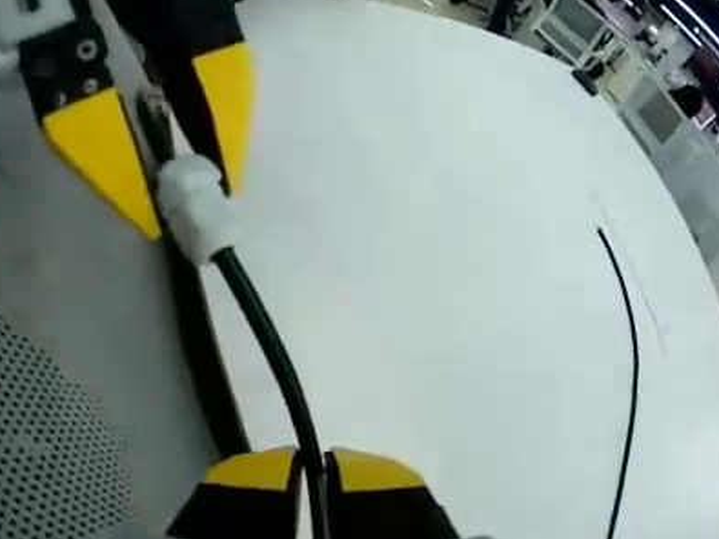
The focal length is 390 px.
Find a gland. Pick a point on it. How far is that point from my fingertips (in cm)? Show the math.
Where the fingertips would meet: pixel (333, 458), depth ≈ 12.5 cm
Gland: pixel (197, 204), depth ≈ 9.6 cm
Ahead = object depth − fingertip depth = 9.6 − 12.5 = -2.9 cm
Right of the fingertips ≈ -3.7 cm
Down from the fingertips ≈ -8.2 cm
Distance = √(ahead² + right² + down²) = √((-2.9)² + (-3.7)² + (-8.2)²) = 9.5 cm
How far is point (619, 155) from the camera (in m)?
0.65
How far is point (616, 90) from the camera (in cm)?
335.9
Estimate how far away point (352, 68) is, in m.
0.41
